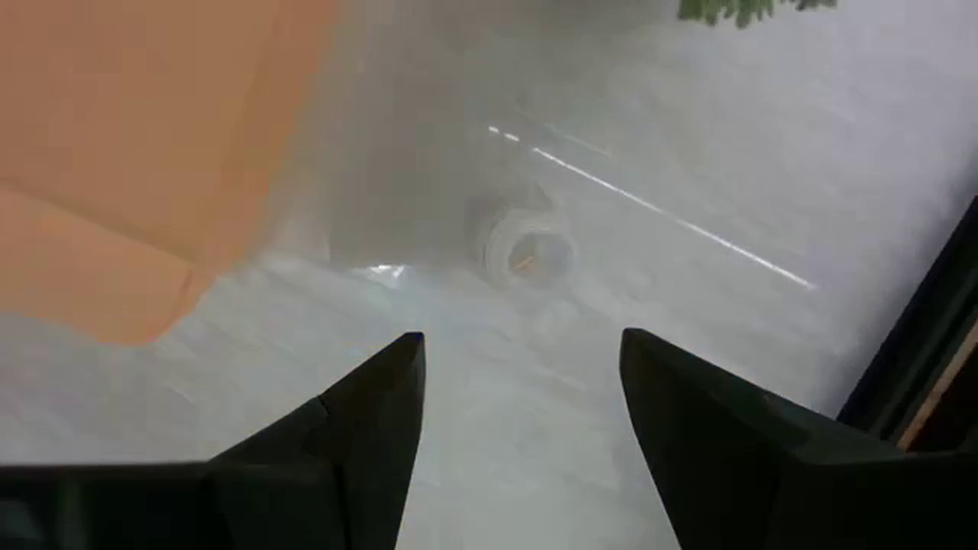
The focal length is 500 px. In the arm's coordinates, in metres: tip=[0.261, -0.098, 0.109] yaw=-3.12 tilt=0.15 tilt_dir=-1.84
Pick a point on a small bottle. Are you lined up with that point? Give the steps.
Small bottle: at (524, 243)
Spot straight below the gripper: (499, 260)
Gap right in the picture ≈ 0.011 m
Gap up in the picture ≈ 0.008 m
Picture right, in the arm's axes = (cos(yaw), sin(yaw)) = (cos(-3.12), sin(-3.12)) = (-1.000, -0.022)
Picture up, in the arm's axes = (-sin(yaw), cos(yaw)) = (0.022, -1.000)
Move = gap right × picture right + gap up × picture up = 0.011 × (-1.000, -0.022) + 0.008 × (0.022, -1.000) = (-0.011, -0.008) m
New position = tip + move = (0.261, -0.098) + (-0.011, -0.008) = (0.250, -0.106) m
Length of the move = √((-0.011)² + (-0.008)²) = 0.014 m
Lined up (within 0.02 m)? 0.014 < 0.02, so yes
